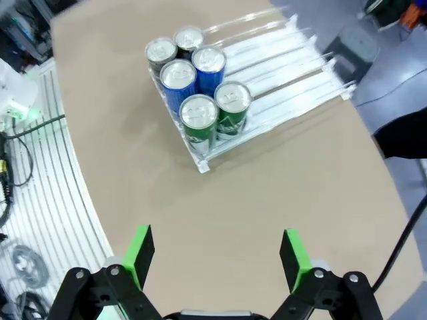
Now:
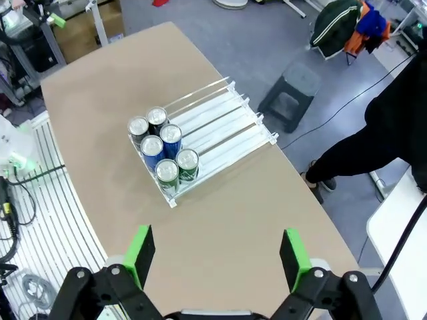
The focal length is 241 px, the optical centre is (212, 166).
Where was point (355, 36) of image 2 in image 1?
[412, 8]
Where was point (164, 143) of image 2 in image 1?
[197, 72]
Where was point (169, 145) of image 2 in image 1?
[204, 76]
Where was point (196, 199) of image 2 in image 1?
[239, 164]
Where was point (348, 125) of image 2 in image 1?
[401, 104]
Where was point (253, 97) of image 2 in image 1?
hidden
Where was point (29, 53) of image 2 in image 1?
[53, 5]
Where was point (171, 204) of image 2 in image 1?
[200, 168]
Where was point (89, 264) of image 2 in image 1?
[88, 239]
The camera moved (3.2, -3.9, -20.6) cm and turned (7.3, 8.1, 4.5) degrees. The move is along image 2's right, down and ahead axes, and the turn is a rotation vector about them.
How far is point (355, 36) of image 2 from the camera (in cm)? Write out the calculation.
In image 1: (412, 8)
Lens distortion: too large to triangulate
Depth: about 168.3 cm
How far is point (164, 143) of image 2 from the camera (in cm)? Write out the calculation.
In image 1: (197, 72)
Lens distortion: too large to triangulate
Depth: about 55.0 cm
